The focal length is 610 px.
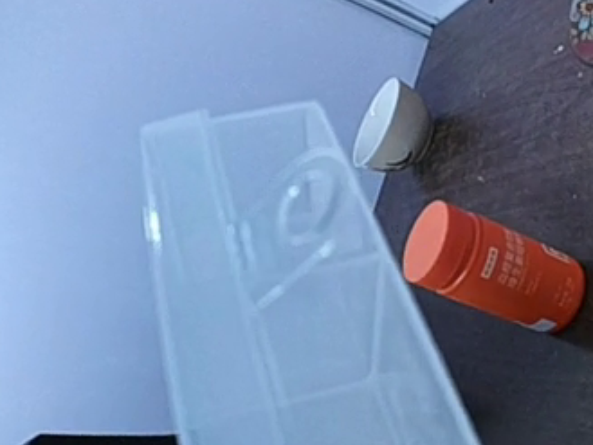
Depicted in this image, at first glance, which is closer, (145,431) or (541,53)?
(541,53)

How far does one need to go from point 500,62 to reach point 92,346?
611 millimetres

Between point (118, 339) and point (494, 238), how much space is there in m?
0.587

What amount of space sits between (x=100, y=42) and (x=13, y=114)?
0.156 meters

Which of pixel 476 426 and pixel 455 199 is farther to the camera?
pixel 455 199

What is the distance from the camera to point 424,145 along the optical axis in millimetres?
702

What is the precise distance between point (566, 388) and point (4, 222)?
710 millimetres

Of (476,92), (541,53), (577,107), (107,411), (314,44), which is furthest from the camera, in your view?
(314,44)

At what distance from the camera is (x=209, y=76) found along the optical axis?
0.845 metres

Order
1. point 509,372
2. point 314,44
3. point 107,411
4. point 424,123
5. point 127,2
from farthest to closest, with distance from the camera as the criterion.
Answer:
point 314,44 > point 127,2 > point 107,411 > point 424,123 > point 509,372

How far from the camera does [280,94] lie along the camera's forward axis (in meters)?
0.865

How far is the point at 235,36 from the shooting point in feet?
2.814

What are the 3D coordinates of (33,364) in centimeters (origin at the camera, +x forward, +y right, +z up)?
(75.5, -35.6, -18.2)

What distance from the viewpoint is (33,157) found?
780 mm

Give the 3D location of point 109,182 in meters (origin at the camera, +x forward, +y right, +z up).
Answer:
(0.800, -0.252, 0.056)

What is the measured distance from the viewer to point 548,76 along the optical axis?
1.614ft

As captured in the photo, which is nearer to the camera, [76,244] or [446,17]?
[76,244]

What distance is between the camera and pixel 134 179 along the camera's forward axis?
0.809 m

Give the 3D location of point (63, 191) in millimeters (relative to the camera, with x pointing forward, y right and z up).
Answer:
(785, -313, 46)

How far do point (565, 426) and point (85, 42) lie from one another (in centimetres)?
76.5

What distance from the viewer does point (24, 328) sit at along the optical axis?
75.7cm

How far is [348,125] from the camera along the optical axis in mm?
882

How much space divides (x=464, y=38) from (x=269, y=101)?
0.939 ft
